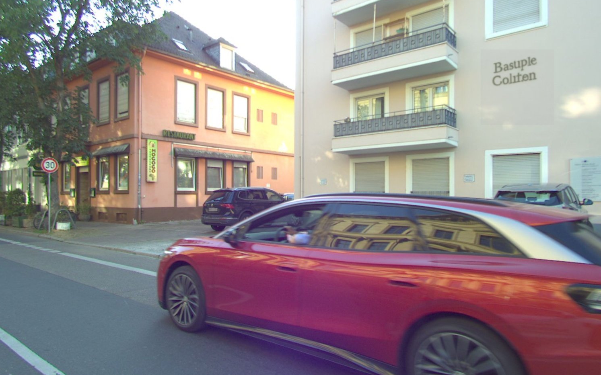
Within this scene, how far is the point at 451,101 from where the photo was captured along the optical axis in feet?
47.3

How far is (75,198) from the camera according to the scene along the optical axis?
74.0 feet

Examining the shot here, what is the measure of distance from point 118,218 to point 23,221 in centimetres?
412

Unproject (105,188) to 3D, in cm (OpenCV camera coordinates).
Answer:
(-1025, 7, 2058)

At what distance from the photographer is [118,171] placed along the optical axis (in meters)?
19.8

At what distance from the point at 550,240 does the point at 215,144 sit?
69.6 feet

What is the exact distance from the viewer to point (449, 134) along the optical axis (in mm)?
13456

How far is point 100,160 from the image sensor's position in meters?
21.0

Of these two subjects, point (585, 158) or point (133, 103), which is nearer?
point (585, 158)

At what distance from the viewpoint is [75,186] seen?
897 inches

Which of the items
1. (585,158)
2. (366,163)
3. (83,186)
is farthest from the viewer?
(83,186)

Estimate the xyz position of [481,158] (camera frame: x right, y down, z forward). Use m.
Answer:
(6.02, -0.96, 13.78)

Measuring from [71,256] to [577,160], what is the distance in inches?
568

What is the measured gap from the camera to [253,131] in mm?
25102

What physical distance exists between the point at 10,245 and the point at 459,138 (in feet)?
50.5

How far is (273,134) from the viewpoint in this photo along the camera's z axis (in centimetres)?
2665

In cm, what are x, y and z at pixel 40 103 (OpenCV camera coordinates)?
(-1088, -341, 1621)

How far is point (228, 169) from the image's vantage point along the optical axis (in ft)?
76.6

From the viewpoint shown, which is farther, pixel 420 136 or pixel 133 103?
pixel 133 103

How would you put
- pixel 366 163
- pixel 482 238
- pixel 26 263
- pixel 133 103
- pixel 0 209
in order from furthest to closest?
pixel 0 209
pixel 133 103
pixel 366 163
pixel 26 263
pixel 482 238

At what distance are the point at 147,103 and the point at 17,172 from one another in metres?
17.3

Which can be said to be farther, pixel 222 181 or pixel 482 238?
pixel 222 181

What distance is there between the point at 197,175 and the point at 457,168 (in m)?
13.2
